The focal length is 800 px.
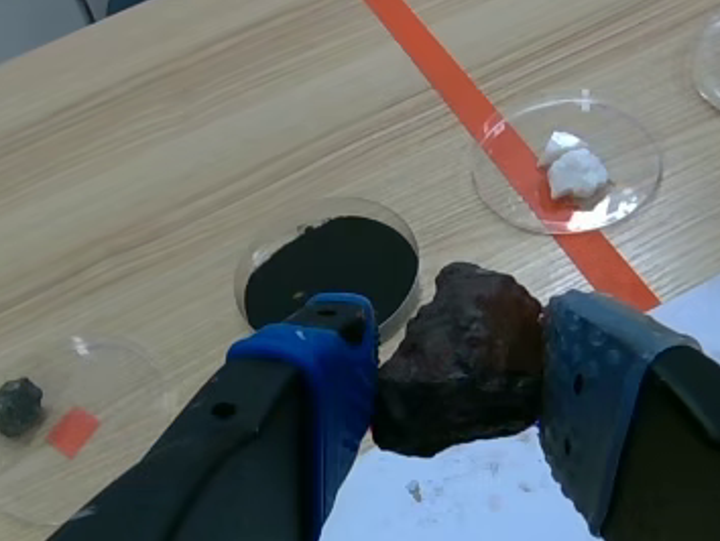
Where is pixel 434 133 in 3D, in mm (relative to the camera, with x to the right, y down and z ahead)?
(40, -73, 433)

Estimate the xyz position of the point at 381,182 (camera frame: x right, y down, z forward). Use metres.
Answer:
(0.011, -0.045, 0.420)

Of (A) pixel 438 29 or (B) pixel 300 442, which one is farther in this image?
(A) pixel 438 29

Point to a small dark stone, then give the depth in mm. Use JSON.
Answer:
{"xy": [17, 407], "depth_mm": 356}

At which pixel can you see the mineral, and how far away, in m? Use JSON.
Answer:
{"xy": [456, 363], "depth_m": 0.135}

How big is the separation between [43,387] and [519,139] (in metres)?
0.266

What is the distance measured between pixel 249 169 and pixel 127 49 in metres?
0.158

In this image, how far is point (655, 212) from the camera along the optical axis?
371 mm

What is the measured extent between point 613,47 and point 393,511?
0.939ft

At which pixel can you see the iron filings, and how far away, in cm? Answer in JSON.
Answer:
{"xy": [324, 263], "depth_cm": 39.0}

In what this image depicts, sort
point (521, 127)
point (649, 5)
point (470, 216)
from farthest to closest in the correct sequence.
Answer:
point (649, 5) > point (521, 127) > point (470, 216)

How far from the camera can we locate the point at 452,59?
0.466 meters

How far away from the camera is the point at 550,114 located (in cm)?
42.3

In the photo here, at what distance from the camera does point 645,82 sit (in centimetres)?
42.4

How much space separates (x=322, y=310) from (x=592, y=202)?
0.275 meters

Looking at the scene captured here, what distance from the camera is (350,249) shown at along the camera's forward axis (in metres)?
0.392

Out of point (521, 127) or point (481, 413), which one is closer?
point (481, 413)

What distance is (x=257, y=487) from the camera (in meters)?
0.101

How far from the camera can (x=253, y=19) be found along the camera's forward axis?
1.741ft

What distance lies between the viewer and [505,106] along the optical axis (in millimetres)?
435
